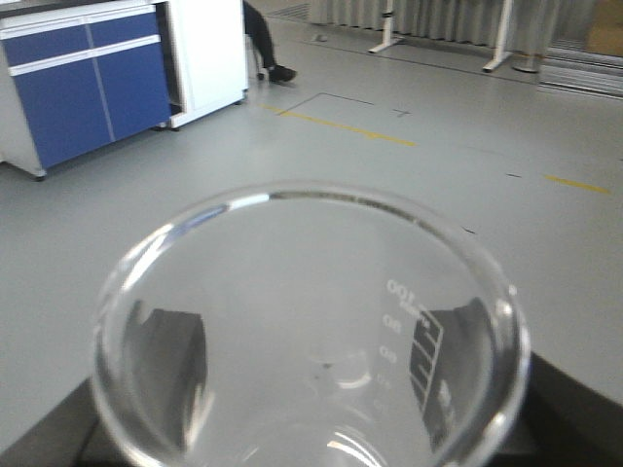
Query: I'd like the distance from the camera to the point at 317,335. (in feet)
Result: Approximately 0.4 feet.
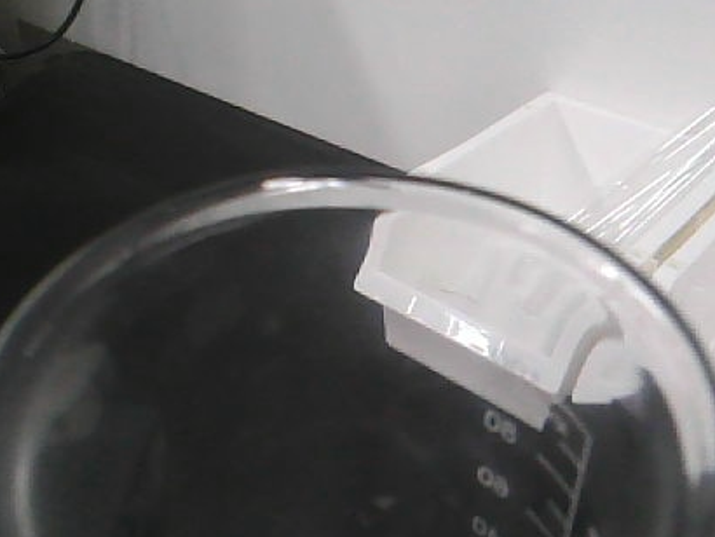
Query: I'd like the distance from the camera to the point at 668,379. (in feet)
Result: Approximately 0.3 feet.
